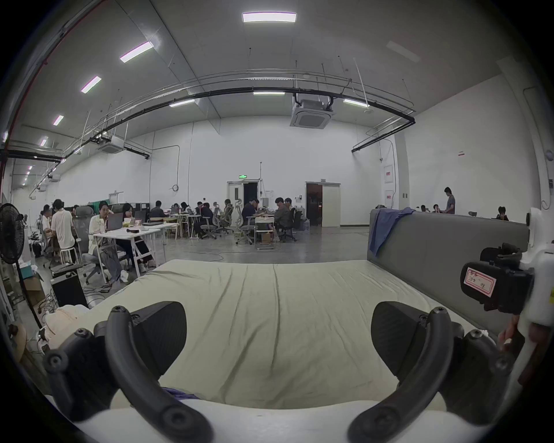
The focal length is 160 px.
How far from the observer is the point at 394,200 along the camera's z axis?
6467 mm

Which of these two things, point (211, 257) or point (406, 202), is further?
point (406, 202)

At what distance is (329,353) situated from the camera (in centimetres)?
46.3

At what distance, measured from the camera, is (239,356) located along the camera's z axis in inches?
17.78

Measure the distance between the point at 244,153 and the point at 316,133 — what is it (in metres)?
3.631

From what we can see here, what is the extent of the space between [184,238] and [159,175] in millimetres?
4777

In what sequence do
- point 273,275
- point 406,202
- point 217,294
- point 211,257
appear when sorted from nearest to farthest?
point 217,294
point 273,275
point 211,257
point 406,202

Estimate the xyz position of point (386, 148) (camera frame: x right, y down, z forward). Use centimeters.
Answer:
(558.4, -375.0, 665.6)

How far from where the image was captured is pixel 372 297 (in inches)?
31.90

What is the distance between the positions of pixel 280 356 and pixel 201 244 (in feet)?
13.857

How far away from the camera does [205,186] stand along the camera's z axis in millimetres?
7104

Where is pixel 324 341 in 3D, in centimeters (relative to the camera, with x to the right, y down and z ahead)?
(18.9, 47.9, 53.0)

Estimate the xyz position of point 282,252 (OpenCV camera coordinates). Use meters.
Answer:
(0.126, 0.679, 3.657)

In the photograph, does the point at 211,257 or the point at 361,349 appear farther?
the point at 211,257

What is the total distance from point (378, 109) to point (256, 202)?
6.489 m

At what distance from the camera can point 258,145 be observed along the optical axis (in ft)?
23.231

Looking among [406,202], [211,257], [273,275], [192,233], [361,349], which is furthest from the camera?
[406,202]

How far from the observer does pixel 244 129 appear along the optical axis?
274.33 inches

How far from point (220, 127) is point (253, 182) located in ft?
11.017

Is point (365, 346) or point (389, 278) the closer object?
point (365, 346)

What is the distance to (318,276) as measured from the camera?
1175 millimetres

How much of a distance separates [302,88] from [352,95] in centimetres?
174.3

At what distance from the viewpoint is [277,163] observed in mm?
7197
